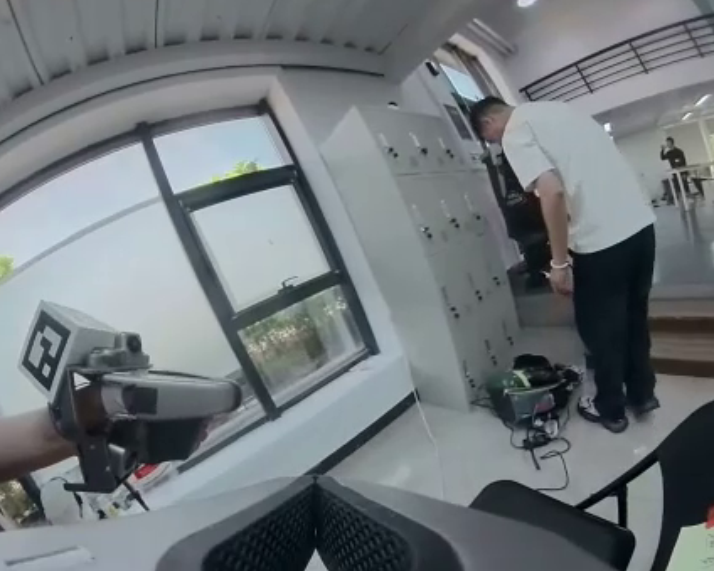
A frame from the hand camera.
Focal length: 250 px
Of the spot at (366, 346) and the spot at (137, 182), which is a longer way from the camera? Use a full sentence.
Of the pair the spot at (366, 346) and the spot at (137, 182), the one farther out is the spot at (366, 346).
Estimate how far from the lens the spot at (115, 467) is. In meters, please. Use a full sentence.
The spot at (115, 467) lies at roughly 0.11 m from the camera.
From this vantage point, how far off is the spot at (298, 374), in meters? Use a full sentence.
The z-distance from the camera to the spot at (298, 374) is 1.62 m.
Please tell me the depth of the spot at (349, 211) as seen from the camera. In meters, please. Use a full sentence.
Measured from the camera, the spot at (349, 211) is 1.59 m away.
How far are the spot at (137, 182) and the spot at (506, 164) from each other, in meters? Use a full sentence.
The straight-line distance between the spot at (137, 182) and the spot at (506, 164) is 2.73 m.
